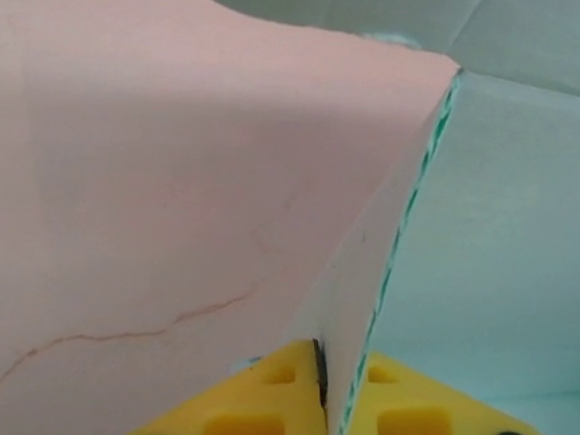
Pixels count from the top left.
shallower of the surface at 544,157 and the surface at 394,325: the surface at 544,157
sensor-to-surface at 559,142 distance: 8.5 centimeters
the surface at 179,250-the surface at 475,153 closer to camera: the surface at 475,153
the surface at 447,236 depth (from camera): 10.3 centimeters
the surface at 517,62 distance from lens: 7.0 centimeters
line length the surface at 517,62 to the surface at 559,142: 2.2 centimeters
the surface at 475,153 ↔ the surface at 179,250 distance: 13.6 centimeters
